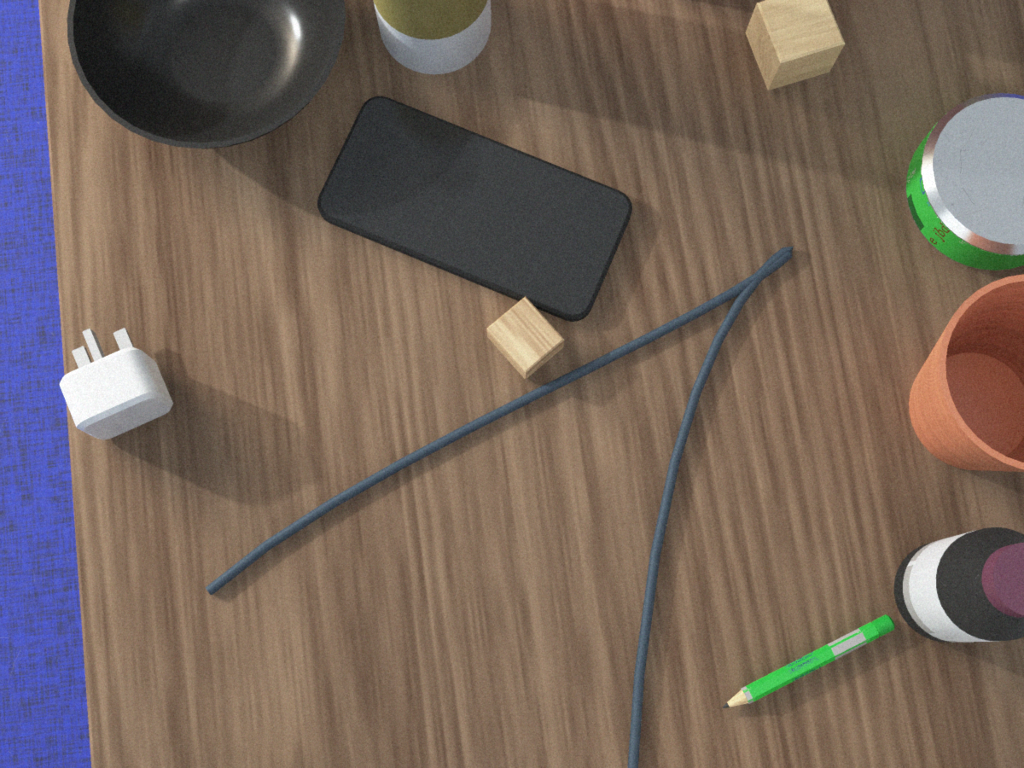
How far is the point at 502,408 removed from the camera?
2.132 ft

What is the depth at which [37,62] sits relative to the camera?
61.64 inches

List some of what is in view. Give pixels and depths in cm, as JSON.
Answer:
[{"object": "cube", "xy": [794, 40], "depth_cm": 65.8}]

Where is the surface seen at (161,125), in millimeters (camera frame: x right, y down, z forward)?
(-178, -131, 663)

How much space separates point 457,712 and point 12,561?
38.44 inches

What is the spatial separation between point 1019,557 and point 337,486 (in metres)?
0.316

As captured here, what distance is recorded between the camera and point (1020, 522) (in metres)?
0.643

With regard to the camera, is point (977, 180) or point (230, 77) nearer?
point (977, 180)

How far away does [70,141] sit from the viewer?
683 millimetres

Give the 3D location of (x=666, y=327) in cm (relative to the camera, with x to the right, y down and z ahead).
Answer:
(7.8, -2.9, 65.8)

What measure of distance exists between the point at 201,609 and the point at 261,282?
6.56 inches

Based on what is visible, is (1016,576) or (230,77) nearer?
(1016,576)

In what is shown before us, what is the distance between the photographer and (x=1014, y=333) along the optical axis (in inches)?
24.71

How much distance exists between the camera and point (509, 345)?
2.106 ft

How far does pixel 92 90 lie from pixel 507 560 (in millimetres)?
309

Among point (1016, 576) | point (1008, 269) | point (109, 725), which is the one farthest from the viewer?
point (1008, 269)

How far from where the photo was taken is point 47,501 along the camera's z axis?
1459 millimetres

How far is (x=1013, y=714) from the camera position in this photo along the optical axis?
0.625 m
